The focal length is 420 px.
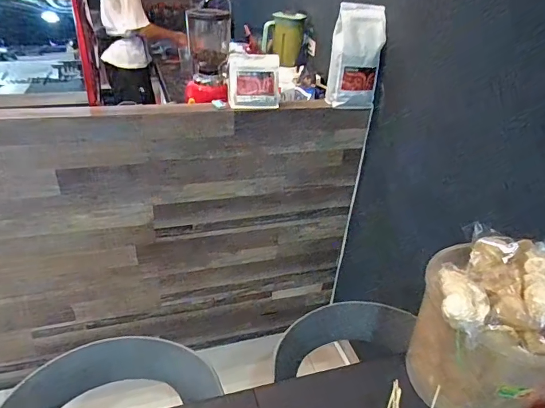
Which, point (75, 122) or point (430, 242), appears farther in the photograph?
point (430, 242)

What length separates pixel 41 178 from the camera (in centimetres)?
120.5

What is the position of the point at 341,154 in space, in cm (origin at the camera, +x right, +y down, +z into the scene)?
(24.8, -17.7, 149.7)

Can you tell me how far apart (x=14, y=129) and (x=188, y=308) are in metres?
0.87

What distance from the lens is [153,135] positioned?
4.095 feet

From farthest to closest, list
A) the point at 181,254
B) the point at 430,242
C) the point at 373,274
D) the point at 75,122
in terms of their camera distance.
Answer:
the point at 373,274, the point at 181,254, the point at 430,242, the point at 75,122

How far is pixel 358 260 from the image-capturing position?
1.68 meters

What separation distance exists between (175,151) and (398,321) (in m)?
0.82

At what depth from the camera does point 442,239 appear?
1311mm

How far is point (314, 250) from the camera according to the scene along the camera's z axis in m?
1.69

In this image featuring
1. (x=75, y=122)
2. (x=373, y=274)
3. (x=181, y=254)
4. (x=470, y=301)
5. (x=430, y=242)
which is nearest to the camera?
(x=470, y=301)

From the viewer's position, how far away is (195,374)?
91.8 centimetres

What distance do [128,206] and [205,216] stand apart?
26.0cm

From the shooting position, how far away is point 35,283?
139.9 cm

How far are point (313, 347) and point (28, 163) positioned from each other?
0.93 m

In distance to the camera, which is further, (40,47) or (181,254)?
(181,254)

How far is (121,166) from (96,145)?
0.10 m

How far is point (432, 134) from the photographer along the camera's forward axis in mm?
1254

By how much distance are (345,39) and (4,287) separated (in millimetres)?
1372

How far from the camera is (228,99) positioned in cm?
132.8

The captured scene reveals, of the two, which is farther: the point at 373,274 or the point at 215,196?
the point at 373,274

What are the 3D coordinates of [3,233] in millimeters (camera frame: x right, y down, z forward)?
(-836, 92, 1286)

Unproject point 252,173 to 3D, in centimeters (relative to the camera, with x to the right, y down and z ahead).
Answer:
(-6.9, -10.6, 144.7)
